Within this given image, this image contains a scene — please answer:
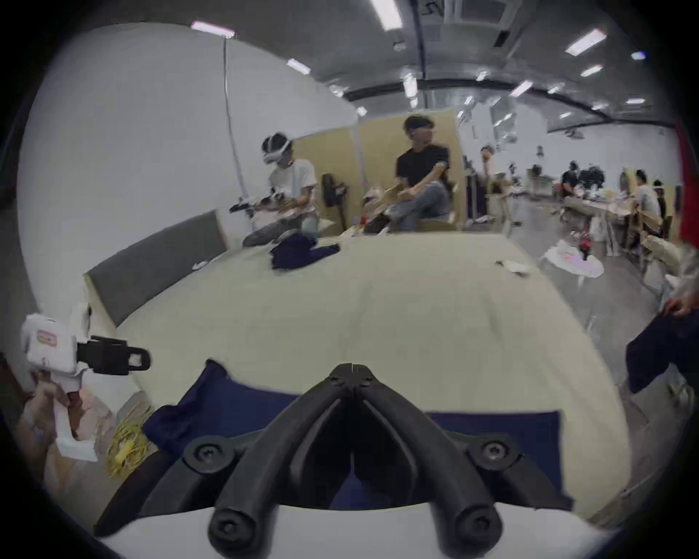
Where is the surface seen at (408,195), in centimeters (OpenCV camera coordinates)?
(38.1, -54.1, 122.9)

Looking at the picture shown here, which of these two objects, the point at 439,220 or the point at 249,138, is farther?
the point at 249,138

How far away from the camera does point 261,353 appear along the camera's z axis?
43.6 centimetres

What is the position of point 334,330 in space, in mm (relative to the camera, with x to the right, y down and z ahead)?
(-35, 119, 476)

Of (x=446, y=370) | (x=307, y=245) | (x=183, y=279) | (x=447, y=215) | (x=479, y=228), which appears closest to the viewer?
(x=446, y=370)

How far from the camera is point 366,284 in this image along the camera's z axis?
0.647 meters

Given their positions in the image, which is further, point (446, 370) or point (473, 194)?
point (473, 194)

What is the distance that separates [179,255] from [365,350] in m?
1.500

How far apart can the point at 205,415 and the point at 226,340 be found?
24.8 cm

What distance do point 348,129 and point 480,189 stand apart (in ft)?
7.015

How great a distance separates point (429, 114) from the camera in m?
1.383

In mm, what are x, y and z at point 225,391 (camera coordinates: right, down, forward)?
(-242, 219, 320)

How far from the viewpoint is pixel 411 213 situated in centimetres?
128.3

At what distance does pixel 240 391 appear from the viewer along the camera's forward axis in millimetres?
323

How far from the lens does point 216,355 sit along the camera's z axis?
1.444ft

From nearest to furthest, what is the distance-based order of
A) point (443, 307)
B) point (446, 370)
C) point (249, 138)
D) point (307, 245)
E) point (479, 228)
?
point (446, 370) → point (443, 307) → point (307, 245) → point (249, 138) → point (479, 228)

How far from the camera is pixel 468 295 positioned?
19.56 inches

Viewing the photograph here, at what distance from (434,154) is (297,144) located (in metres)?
1.458

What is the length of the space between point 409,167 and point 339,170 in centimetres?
79.5

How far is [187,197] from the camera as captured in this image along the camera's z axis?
1.229 metres

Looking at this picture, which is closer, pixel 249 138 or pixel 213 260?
pixel 213 260

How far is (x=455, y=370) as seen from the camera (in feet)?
1.024

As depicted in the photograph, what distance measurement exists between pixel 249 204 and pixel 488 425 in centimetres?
154.7
